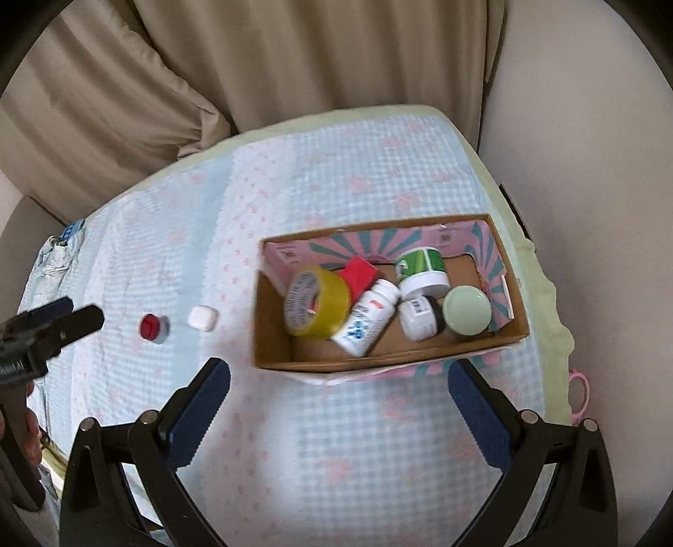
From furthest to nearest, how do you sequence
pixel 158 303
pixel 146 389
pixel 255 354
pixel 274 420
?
pixel 158 303 > pixel 146 389 > pixel 274 420 > pixel 255 354

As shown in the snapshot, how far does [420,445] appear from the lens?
10.79 inches

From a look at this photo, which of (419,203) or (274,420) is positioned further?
(419,203)

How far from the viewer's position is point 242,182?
0.535 metres

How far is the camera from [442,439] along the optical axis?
10.66 inches

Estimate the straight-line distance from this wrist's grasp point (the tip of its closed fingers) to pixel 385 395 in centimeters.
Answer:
22.0

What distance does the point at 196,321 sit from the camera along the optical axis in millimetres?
411

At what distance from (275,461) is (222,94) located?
91.4 centimetres

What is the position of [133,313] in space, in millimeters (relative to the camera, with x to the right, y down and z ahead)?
(-470, 54, 459)

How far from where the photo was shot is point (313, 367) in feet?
0.832

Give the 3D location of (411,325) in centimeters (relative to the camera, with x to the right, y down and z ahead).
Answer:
(9.1, 4.3, 30.2)

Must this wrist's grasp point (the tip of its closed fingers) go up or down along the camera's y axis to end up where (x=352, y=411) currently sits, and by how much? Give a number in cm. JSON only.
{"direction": "down", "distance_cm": 12.4}

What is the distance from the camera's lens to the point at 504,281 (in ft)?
0.857

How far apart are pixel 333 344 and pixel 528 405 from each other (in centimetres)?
29.8

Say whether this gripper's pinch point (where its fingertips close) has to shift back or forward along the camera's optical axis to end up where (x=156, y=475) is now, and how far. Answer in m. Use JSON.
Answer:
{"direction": "back", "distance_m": 0.087}

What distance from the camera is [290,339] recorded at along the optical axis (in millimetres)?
353

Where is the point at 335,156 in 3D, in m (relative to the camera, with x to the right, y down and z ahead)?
(-0.002, -0.290, 0.507)

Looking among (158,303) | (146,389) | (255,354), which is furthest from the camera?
(158,303)

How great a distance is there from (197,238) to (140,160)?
670mm

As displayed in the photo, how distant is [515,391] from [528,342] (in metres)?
0.074

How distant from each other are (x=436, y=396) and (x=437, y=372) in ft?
0.110

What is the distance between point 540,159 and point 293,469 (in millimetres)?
788

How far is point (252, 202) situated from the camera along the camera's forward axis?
1.644ft

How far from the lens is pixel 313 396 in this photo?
33.1 cm

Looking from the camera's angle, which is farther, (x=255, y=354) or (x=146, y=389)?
(x=146, y=389)

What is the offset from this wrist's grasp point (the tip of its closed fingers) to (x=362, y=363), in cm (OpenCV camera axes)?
(2.5, 3.7, 12.1)

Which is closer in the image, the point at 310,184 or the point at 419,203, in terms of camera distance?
the point at 419,203
